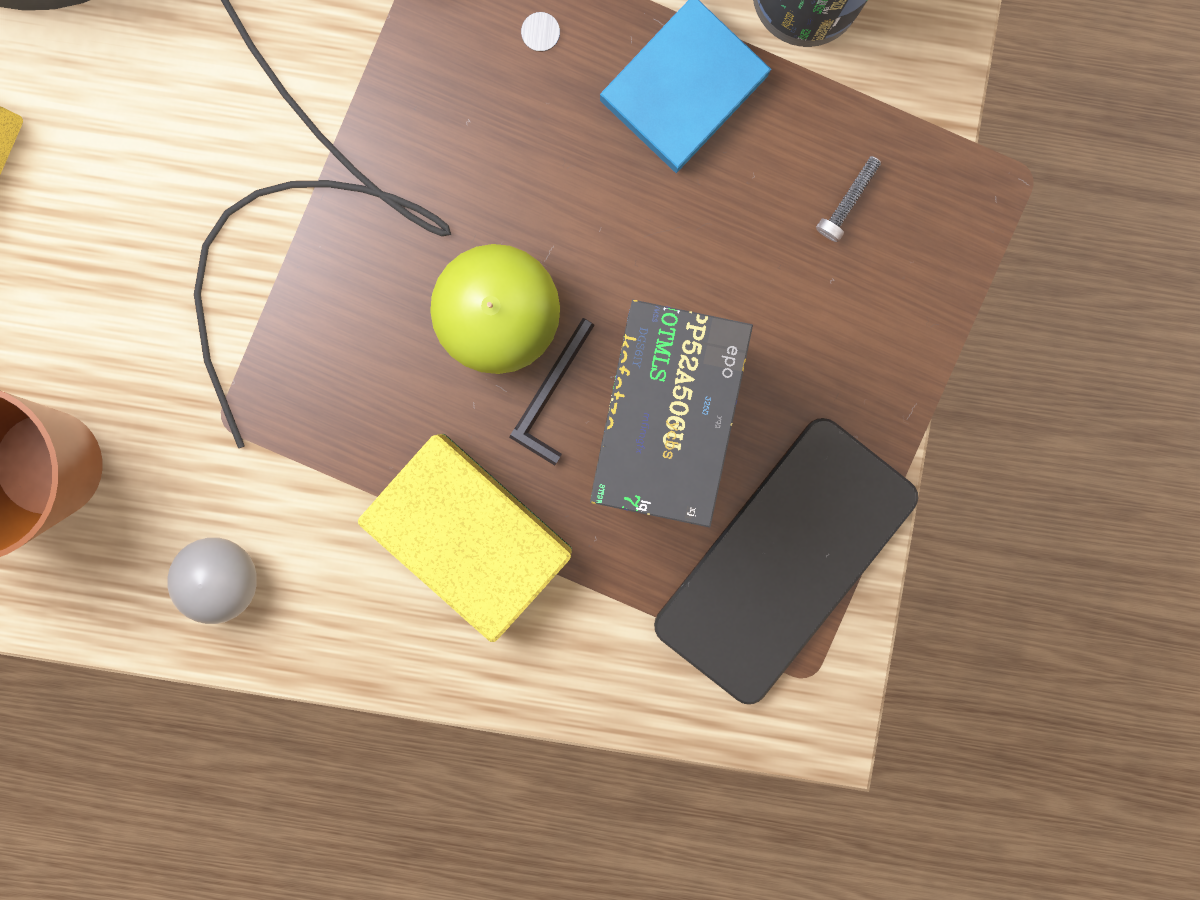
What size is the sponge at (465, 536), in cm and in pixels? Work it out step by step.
Physical size ≈ 10.1 cm
Edges: (397, 475), (534, 597)
Apparent size = sqrt((534 - 397)^2 + (597 - 475)^2) = 183 px
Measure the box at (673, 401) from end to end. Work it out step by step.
Physical size ≈ 9.8 cm
Edges: (650, 514), (692, 312)
Apparent size = sqrt((692 - 650)^2 + (514 - 312)^2) = 206 px
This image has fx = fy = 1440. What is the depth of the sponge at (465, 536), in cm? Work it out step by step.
Depth = focal length * physical size / apparent size = 1440 * 10.1 / 183 = 79.5 cm
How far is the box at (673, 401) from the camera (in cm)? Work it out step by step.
Depth = focal length * physical size / apparent size = 1440 * 9.8 / 206 = 68.5 cm
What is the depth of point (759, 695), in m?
0.819
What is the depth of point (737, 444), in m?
0.822
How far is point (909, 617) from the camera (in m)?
1.531
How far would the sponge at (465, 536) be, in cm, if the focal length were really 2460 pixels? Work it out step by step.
Depth = focal length * physical size / apparent size = 2460 * 10.1 / 183 = 135.8 cm
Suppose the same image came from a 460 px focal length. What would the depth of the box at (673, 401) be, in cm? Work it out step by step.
Depth = focal length * physical size / apparent size = 460 * 9.8 / 206 = 21.9 cm
